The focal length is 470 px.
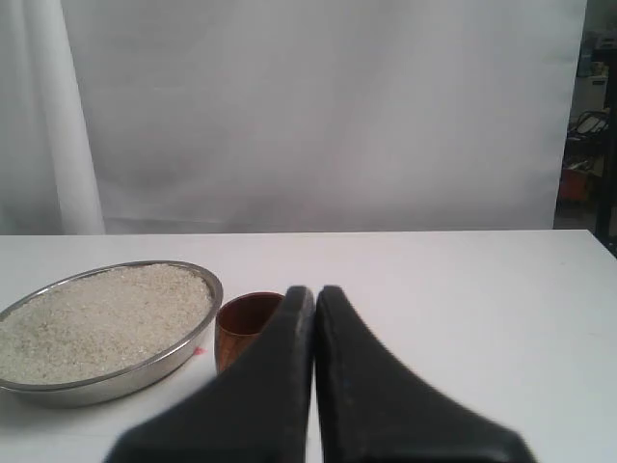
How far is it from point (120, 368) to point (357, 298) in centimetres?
26.1

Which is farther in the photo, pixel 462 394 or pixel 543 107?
pixel 543 107

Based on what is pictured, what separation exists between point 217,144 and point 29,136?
320 mm

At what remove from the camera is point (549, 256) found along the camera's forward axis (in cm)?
61.2

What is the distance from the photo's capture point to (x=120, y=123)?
0.850 m

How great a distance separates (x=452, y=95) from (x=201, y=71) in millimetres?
406

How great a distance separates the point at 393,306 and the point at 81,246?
0.510m

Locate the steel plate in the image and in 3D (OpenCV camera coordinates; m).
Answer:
(170, 363), at (-0.123, 0.136, 0.429)

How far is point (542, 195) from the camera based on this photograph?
76.7 centimetres

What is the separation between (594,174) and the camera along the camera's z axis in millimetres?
2742

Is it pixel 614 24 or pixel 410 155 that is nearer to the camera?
pixel 410 155

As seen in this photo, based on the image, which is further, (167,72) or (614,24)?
(614,24)

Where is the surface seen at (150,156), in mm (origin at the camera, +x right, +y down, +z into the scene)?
(-287, -101, 871)

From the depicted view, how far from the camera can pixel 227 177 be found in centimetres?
86.1

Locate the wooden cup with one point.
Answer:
[236, 326]

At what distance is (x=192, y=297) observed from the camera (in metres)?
0.519

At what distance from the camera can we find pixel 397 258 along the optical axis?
63.4 cm

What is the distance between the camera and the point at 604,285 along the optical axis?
21.15 inches

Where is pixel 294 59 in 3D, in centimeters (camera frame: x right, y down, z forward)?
(-2.1, -24.2, 75.5)
